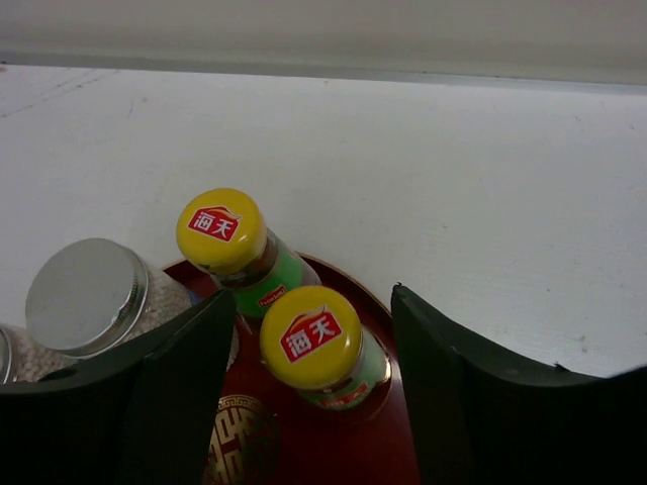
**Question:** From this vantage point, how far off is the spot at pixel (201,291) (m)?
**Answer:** Roughly 0.342m.

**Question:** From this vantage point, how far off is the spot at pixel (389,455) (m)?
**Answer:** Roughly 0.274m.

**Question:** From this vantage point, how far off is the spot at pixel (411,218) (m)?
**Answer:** Roughly 0.347m.

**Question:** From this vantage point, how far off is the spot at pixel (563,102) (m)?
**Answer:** Roughly 0.373m.

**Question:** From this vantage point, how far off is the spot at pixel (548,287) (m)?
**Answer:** Roughly 0.307m.

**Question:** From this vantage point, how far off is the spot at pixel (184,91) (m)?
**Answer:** Roughly 0.453m.

